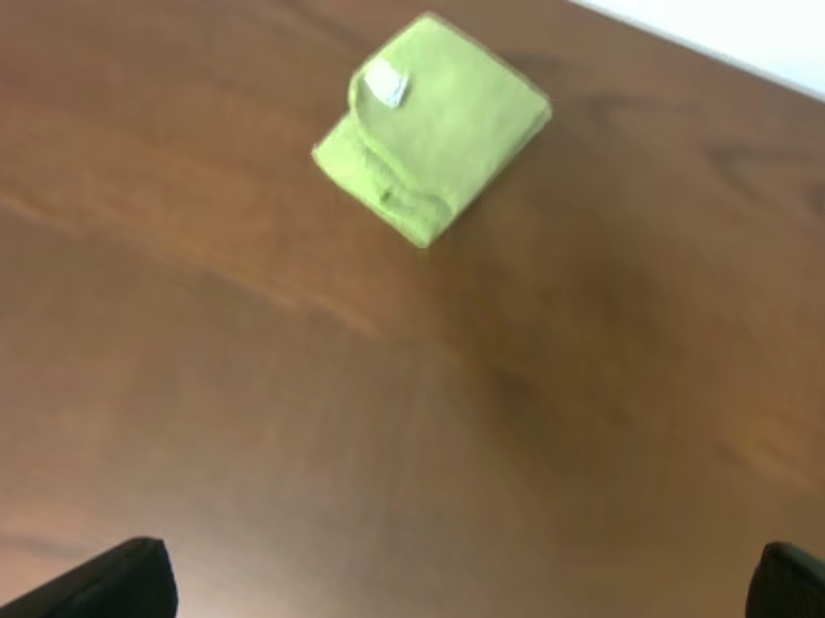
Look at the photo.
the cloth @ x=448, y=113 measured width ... 11.5 cm.
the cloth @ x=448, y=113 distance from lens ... 45.5 cm.
